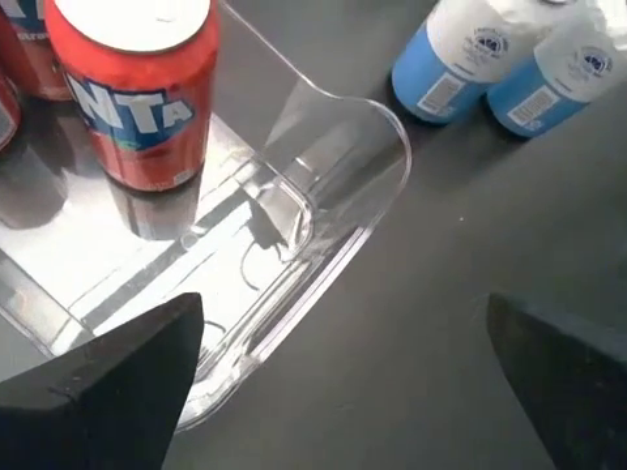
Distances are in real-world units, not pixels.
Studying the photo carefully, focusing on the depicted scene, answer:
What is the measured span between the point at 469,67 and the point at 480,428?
0.231m

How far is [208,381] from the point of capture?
23.1 centimetres

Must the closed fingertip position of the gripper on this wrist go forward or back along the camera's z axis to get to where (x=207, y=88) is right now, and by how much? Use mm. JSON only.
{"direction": "forward", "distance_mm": 72}

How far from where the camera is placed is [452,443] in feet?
0.864

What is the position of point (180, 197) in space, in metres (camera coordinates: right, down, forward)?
(-0.080, -0.022, 0.254)

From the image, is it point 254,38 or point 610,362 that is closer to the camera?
point 610,362

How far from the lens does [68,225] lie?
23.2cm

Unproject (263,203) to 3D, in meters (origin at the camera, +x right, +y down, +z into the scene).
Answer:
(-0.032, -0.020, 0.269)

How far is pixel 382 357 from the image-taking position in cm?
26.6

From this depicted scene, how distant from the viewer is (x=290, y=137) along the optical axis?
28.9 centimetres

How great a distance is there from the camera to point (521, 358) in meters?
0.086

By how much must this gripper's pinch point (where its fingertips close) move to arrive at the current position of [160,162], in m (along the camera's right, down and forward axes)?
(-0.085, -0.057, 0.101)

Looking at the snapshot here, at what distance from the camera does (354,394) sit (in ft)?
0.833

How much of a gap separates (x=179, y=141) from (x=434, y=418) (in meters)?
0.221

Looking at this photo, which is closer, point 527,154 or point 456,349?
point 456,349

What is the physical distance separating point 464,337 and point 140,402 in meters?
0.254

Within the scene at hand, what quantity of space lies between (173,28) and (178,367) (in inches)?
4.74

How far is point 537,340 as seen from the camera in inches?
3.23

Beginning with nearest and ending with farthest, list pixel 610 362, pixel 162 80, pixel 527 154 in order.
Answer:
pixel 610 362, pixel 162 80, pixel 527 154

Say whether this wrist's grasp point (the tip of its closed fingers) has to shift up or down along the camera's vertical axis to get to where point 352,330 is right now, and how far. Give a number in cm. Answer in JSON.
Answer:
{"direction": "down", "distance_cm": 4.0}

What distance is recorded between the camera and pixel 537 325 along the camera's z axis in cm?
8.4

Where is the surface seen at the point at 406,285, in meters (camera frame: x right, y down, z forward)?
(0.062, 0.034, 0.285)

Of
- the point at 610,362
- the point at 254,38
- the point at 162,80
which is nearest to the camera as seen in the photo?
the point at 610,362

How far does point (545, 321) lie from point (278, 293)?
184 millimetres

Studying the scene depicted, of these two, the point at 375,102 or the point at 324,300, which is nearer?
the point at 324,300

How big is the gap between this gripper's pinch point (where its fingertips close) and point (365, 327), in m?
0.165

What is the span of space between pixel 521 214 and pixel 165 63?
0.284 meters
